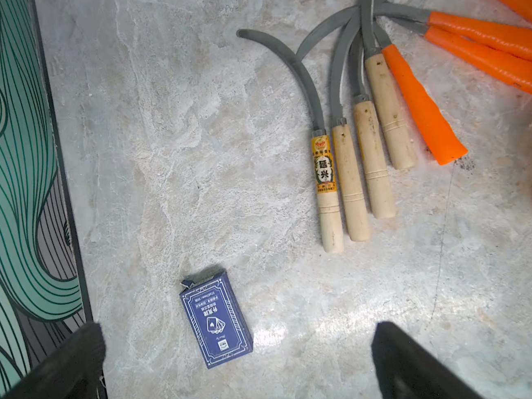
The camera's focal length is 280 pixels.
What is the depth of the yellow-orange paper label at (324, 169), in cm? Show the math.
Real size: about 6.2 cm
Opposite edges: (320, 136), (327, 192)
Size in the image = sqrt((327 - 320)^2 + (192 - 136)^2) = 56 px
Depth = focal length * real size / size in the image = 280 * 6.2 / 56 = 31.0 cm
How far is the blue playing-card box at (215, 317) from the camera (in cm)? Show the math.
Real size: about 6.1 cm
Opposite edges: (192, 327), (239, 309)
Size in the image = sqrt((239 - 192)^2 + (327 - 309)^2) = 50 px
Depth = focal length * real size / size in the image = 280 * 6.1 / 50 = 34.2 cm
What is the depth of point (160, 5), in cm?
37.6
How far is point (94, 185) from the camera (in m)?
0.379
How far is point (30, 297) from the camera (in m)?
0.350
